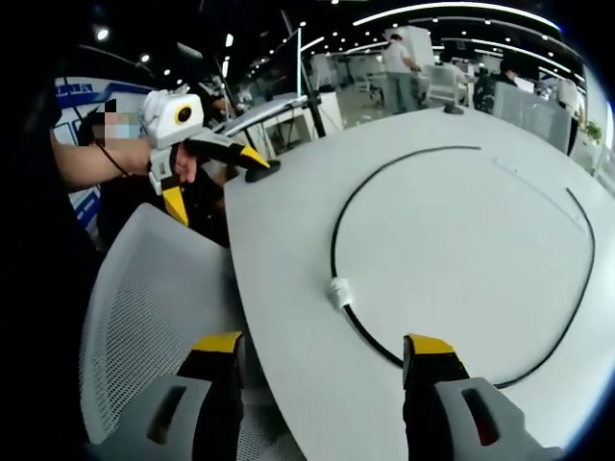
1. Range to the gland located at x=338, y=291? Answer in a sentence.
In this image, the depth of the gland located at x=338, y=291 is roughly 20.7 centimeters.
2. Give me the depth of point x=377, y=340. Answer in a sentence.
The camera is separated from point x=377, y=340 by 17.1 centimeters.
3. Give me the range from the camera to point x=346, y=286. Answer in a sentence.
From the lens, point x=346, y=286 is about 21.6 centimeters away.
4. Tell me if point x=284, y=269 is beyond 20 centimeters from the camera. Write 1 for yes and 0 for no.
1
